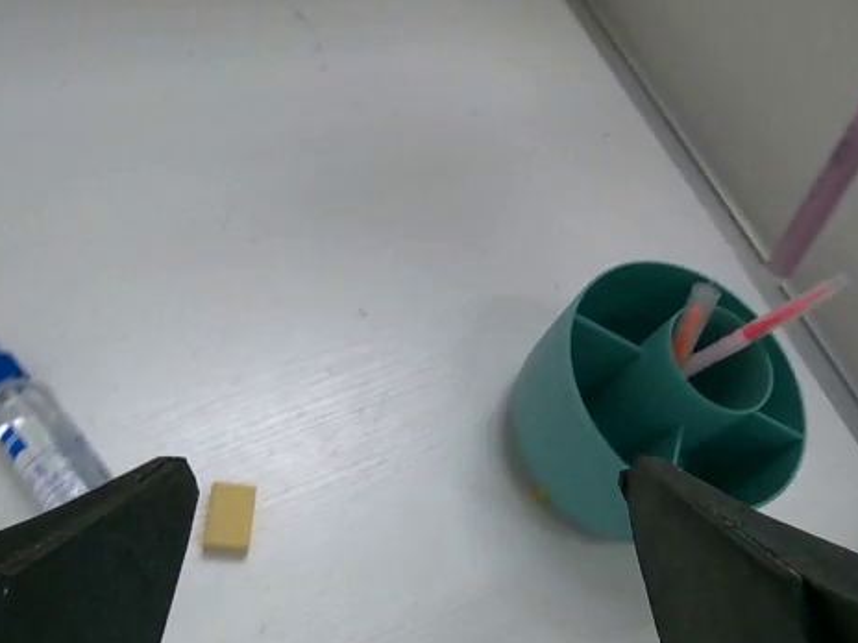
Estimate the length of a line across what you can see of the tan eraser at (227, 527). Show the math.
True size ≈ 3.6 cm
Opposite edges: (224, 556), (233, 483)
Size in the image = √((233 - 224)² + (556 - 483)²) = 74 px
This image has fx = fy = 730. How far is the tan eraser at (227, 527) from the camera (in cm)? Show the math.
Depth = focal length · true size / size in the image = 730 · 3.6 / 74 = 35.5 cm
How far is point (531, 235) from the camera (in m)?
0.520
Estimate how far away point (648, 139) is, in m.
0.611
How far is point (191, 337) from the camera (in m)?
0.403
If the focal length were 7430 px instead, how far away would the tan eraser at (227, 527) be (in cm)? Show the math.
Depth = focal length · true size / size in the image = 7430 · 3.6 / 74 = 361.5 cm
